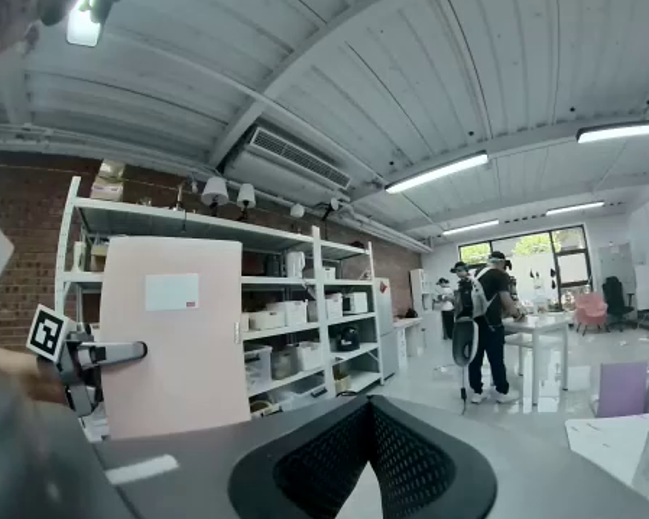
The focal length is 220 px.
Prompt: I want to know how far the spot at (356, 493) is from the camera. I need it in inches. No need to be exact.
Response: 38 in, roughly.

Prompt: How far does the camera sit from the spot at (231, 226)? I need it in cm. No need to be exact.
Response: About 171 cm from the camera.

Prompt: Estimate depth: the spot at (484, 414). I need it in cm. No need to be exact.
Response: It's 135 cm away.

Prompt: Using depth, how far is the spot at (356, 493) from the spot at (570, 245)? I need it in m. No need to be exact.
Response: It comes to 6.43 m.

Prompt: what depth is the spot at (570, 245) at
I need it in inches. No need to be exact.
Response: Roughly 128 in from the viewpoint.

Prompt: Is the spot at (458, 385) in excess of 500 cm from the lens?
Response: No

